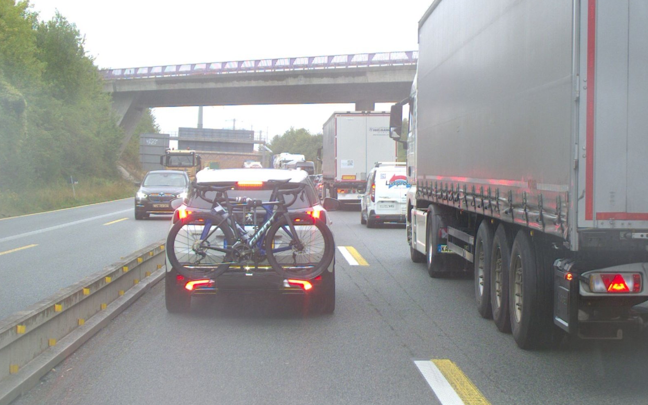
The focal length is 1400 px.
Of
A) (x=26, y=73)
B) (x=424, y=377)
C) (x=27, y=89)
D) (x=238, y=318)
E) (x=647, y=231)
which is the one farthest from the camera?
(x=26, y=73)

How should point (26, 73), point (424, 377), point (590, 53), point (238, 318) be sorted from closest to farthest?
point (590, 53), point (424, 377), point (238, 318), point (26, 73)

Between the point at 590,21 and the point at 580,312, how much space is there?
1.88 m

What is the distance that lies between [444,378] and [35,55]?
66442mm

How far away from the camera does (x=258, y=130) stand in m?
13.6

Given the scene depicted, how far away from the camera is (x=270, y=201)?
45.2 ft

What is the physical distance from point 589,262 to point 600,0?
1.69 metres

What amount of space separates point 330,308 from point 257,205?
5.30ft

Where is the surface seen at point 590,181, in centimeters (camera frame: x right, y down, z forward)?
(173, -14, 914)

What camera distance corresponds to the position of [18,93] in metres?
61.5

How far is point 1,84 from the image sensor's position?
201 feet

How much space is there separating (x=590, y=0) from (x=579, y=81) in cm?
52

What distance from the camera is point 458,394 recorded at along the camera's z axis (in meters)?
9.73

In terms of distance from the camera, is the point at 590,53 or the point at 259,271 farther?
the point at 259,271

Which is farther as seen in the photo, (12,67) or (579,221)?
(12,67)

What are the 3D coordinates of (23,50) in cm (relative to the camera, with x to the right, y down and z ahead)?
(-1583, -796, 7373)

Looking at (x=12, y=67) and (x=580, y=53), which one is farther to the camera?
(x=12, y=67)

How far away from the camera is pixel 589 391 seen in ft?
30.3

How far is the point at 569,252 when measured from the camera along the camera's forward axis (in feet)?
30.2

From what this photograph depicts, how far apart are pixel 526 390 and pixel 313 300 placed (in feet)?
13.5

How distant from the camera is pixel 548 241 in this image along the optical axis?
923 centimetres

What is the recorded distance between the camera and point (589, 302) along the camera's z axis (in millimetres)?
9259

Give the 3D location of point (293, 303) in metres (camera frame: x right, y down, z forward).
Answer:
(-0.30, 0.99, 13.83)
